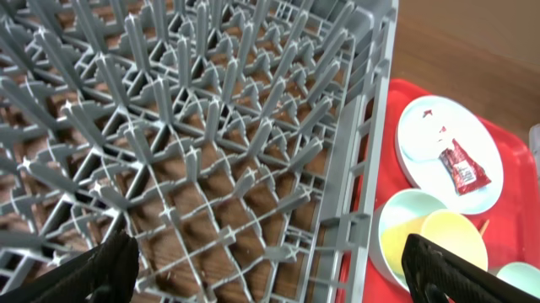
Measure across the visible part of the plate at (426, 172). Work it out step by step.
Real size ≈ 18.1 cm
Opposite edges: (399, 120), (501, 187)
Size in the image = √((501 - 399)² + (187 - 120)²) = 122 px
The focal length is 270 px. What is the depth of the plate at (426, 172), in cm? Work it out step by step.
Distance = focal length · real size / size in the image = 270 · 18.1 / 122 = 40.1 cm
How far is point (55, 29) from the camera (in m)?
0.307
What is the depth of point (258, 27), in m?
0.368
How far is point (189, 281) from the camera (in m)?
0.271
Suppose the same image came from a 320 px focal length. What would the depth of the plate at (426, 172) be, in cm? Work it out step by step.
Distance = focal length · real size / size in the image = 320 · 18.1 / 122 = 47.5 cm
